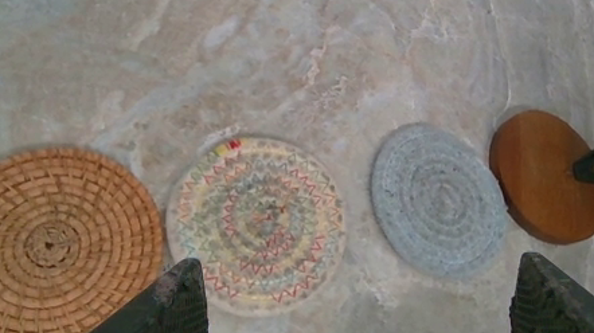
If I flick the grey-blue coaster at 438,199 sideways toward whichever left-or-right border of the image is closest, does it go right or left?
right

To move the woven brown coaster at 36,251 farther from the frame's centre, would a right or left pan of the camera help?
right

